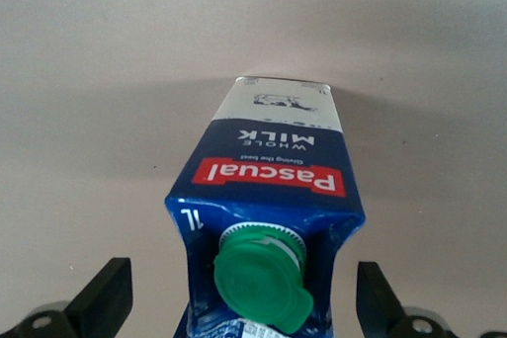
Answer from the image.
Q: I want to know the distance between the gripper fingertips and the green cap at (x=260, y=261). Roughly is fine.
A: 5 cm
